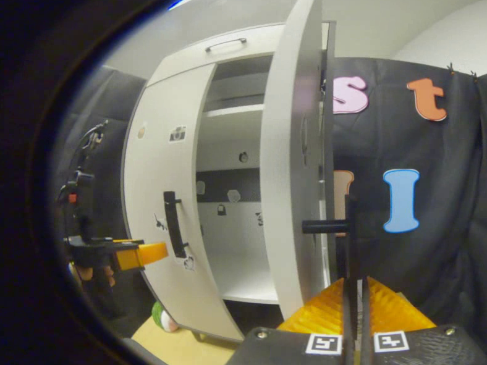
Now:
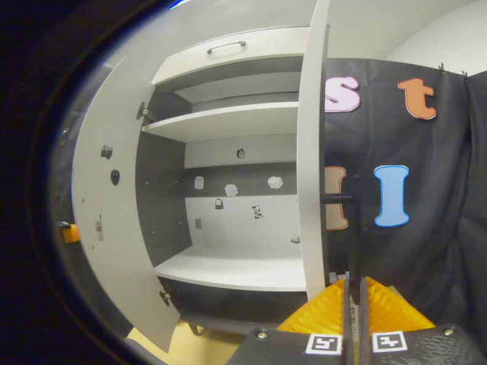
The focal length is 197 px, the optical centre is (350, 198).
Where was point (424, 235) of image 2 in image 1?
[434, 241]
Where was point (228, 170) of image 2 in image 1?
[230, 175]
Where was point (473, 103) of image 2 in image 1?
[484, 104]
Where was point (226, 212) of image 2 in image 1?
[229, 219]
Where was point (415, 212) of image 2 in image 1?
[425, 217]
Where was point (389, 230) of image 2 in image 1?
[398, 236]
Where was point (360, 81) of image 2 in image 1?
[368, 81]
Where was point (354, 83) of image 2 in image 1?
[361, 83]
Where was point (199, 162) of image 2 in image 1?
[200, 166]
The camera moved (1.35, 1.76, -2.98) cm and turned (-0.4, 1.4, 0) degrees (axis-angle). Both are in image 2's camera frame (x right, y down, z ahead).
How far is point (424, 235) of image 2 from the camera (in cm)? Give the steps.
In image 1: (434, 241)
Lens distortion: too large to triangulate
Estimated depth ≈ 82.7 cm
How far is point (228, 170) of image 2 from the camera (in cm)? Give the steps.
In image 1: (230, 175)
Lens distortion: too large to triangulate
Estimated depth ≈ 55.7 cm
